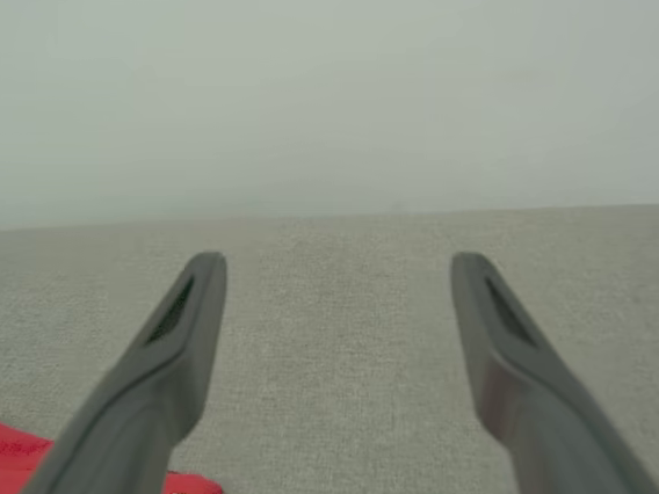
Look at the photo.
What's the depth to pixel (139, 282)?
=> 0.443 m
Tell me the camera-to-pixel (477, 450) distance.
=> 0.285 m
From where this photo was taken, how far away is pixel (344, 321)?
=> 0.374 m
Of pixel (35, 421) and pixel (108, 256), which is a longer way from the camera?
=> pixel (108, 256)
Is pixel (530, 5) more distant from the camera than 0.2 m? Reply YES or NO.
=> YES
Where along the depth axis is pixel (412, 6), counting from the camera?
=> 0.570 m
